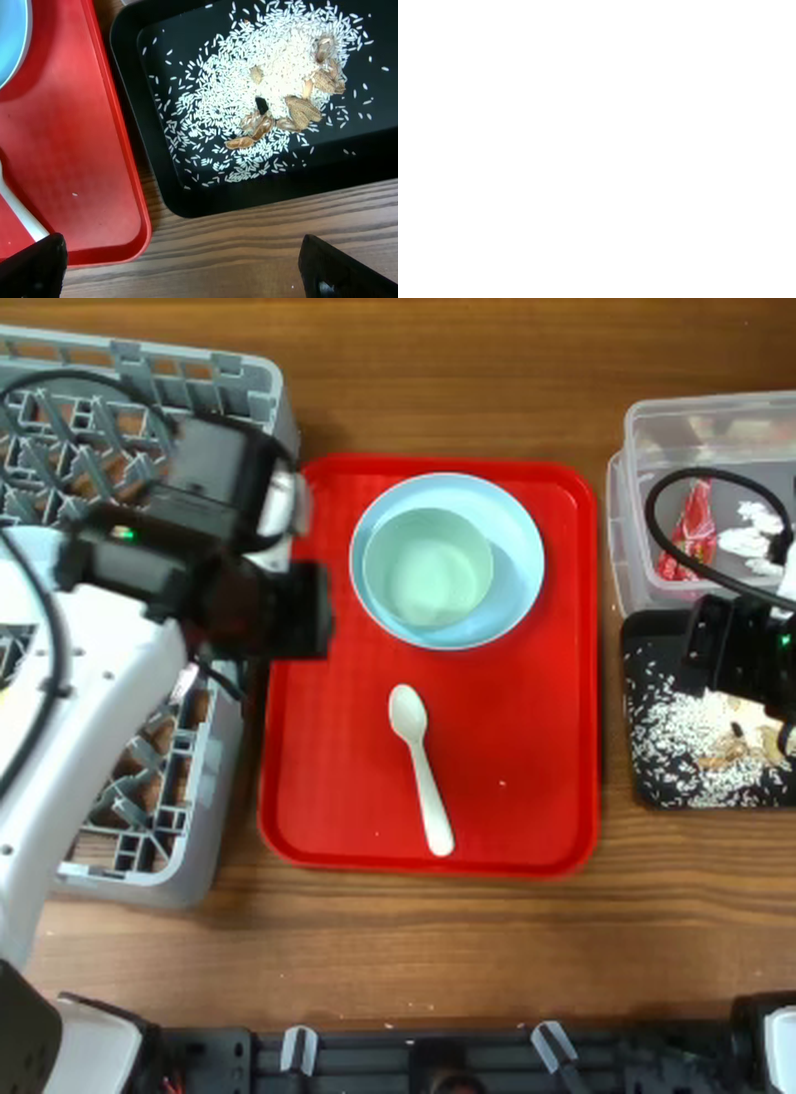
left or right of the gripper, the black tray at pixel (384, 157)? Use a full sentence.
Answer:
The side of the gripper that the black tray at pixel (384, 157) is on is the right.
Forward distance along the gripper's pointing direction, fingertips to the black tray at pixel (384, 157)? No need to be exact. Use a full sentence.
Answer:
Only counting the approach direction, the black tray at pixel (384, 157) is forward of the fingertip plane by 15 centimetres.
